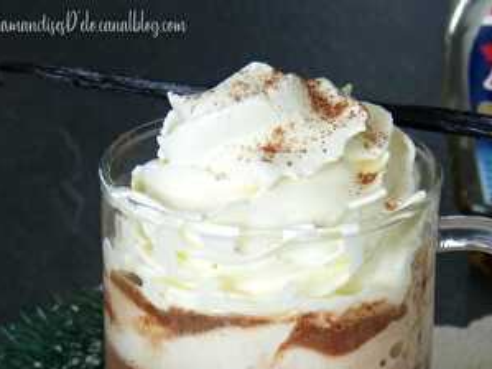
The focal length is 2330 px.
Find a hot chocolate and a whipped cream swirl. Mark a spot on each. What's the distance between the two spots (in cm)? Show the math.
Hot chocolate: at (269, 346), depth ≈ 55.0 cm
Whipped cream swirl: at (272, 201), depth ≈ 54.2 cm
Offset across the image ≈ 3.3 cm
Depth offset = 55.0 − 54.2 = 0.8 cm
Total distance = √(offset across the image² + depth offset²) = √(3.3² + 0.8²) = 3.4 cm
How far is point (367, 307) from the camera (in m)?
0.552
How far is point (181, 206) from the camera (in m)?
0.551
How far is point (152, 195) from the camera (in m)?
0.557
